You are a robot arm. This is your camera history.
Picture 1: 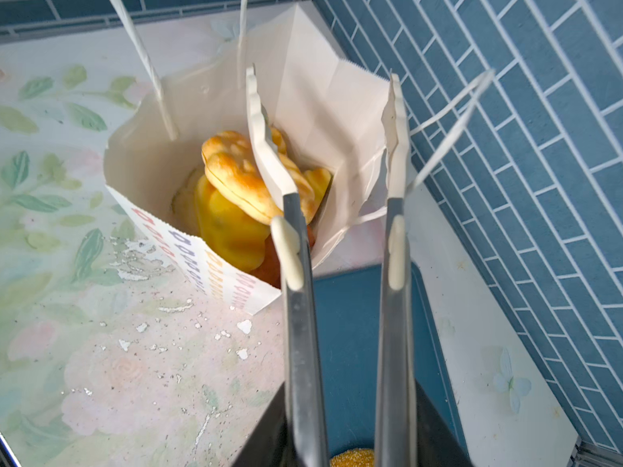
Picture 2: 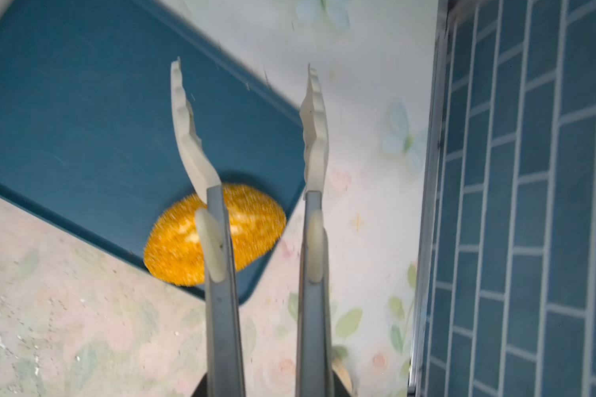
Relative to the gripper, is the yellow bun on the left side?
Yes

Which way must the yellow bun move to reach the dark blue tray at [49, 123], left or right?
left

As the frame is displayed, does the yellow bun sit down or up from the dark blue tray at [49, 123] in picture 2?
down

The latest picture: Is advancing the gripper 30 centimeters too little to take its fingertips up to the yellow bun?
No

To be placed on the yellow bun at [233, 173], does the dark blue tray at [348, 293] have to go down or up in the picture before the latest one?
up

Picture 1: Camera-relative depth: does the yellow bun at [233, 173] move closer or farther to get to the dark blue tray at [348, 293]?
farther

